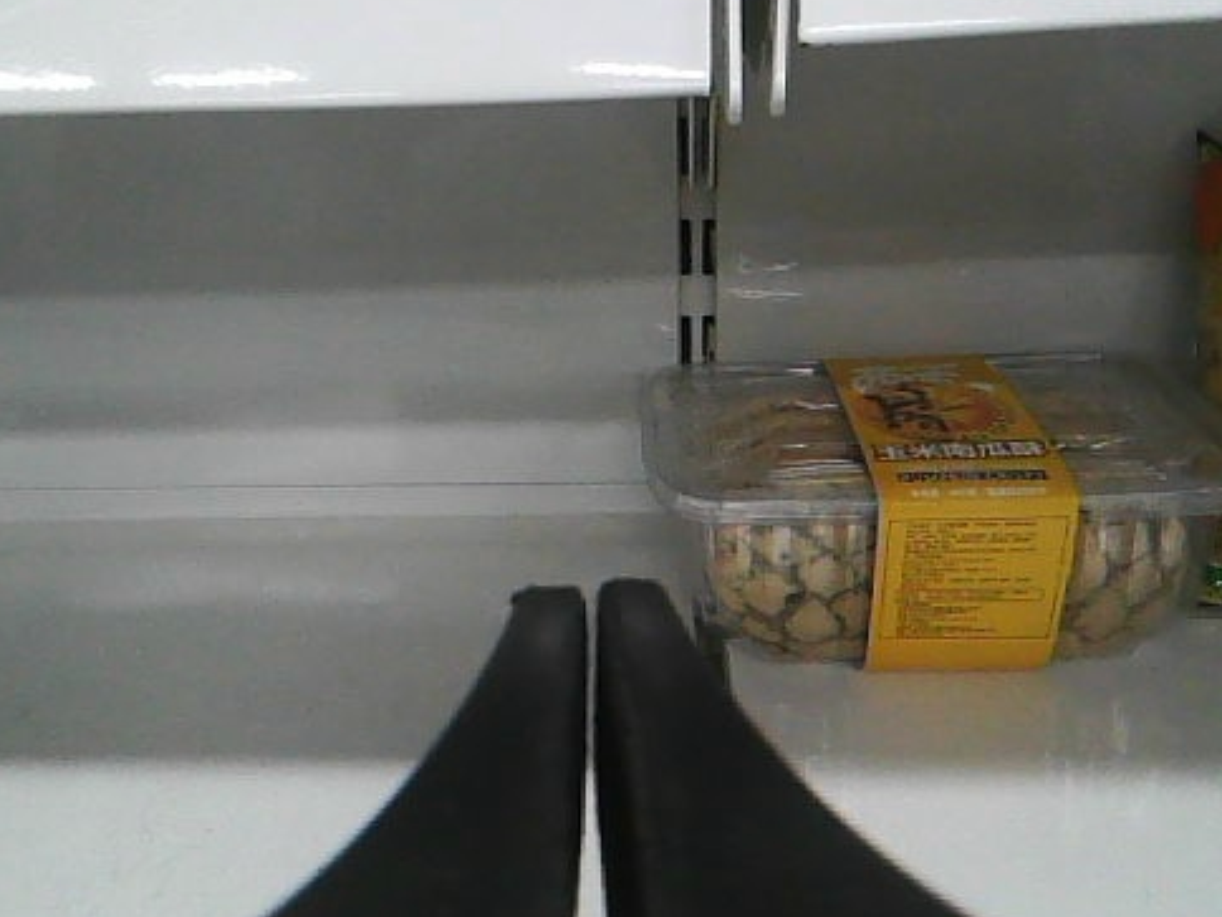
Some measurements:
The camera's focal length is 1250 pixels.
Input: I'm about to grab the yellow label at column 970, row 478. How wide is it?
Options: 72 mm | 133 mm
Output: 72 mm
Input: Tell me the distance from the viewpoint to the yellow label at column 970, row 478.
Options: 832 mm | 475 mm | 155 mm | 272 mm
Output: 475 mm
